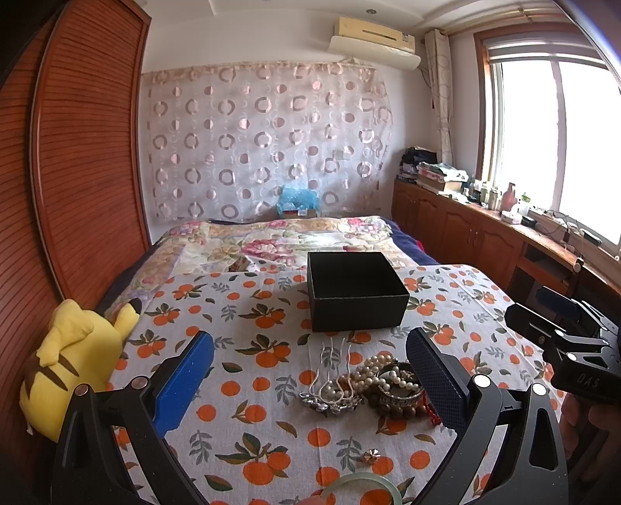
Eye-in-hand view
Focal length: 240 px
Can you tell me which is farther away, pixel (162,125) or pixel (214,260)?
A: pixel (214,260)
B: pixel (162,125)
B
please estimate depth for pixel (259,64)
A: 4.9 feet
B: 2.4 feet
A
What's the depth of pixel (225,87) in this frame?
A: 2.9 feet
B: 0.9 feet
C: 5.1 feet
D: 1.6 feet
C
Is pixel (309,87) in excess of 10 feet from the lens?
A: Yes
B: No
B
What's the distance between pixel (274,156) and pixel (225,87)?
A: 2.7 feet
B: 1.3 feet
A
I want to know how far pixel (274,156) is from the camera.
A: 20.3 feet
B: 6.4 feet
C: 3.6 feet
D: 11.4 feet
B
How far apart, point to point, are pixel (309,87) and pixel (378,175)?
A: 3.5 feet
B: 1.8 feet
A
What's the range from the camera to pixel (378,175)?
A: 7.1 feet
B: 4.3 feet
A
